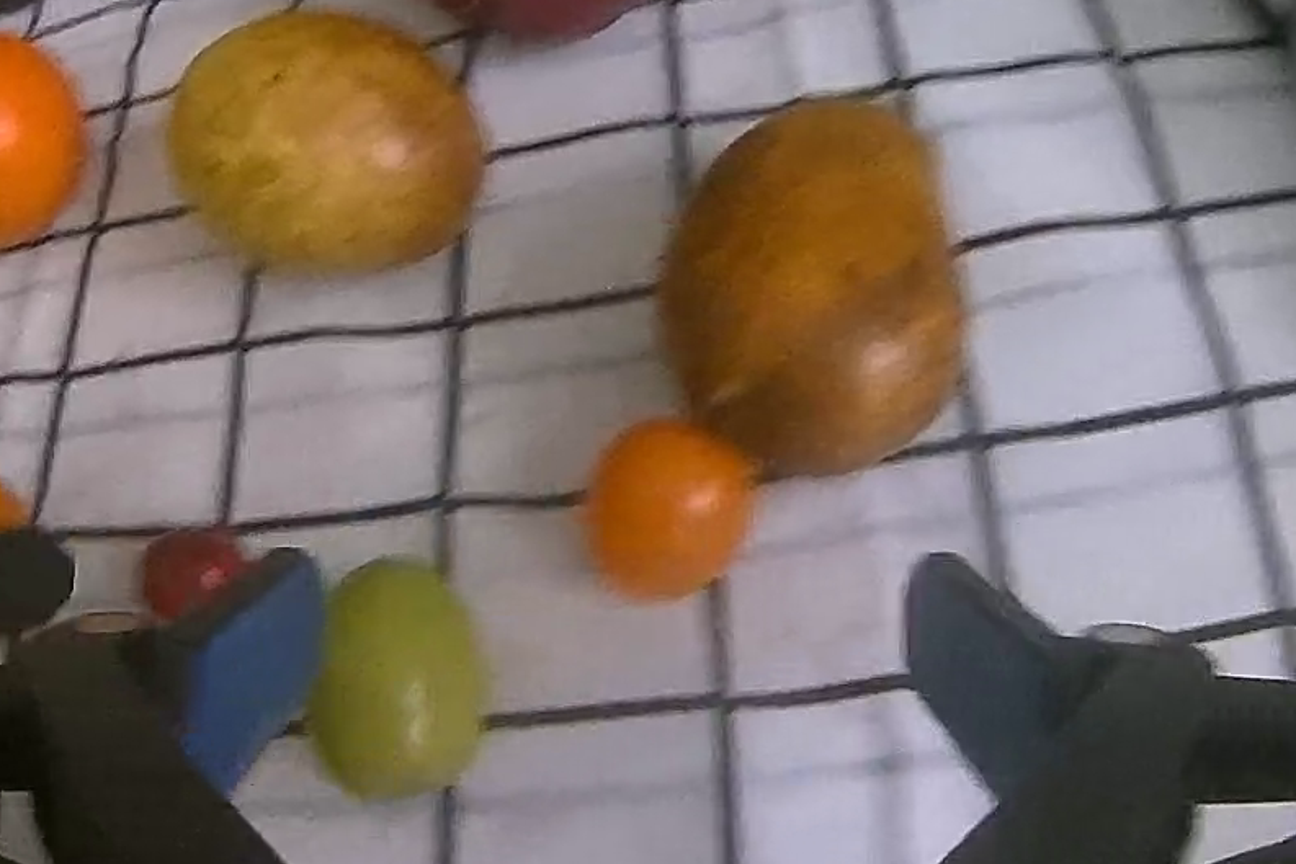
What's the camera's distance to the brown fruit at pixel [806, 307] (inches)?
7.1 in
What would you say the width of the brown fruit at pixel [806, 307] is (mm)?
47 mm
